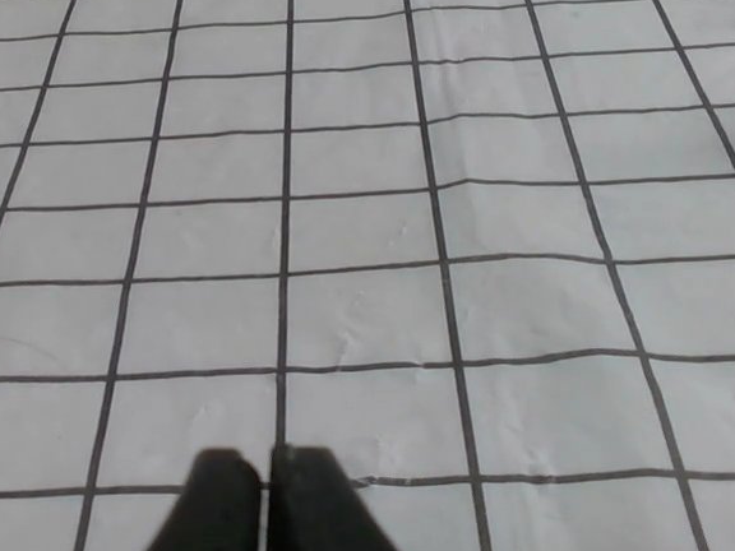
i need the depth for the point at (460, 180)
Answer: 37 centimetres
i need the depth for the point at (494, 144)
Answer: 39 centimetres
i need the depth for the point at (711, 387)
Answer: 31 centimetres
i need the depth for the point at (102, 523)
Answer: 27 centimetres
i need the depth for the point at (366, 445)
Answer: 29 centimetres
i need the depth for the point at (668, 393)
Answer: 30 centimetres
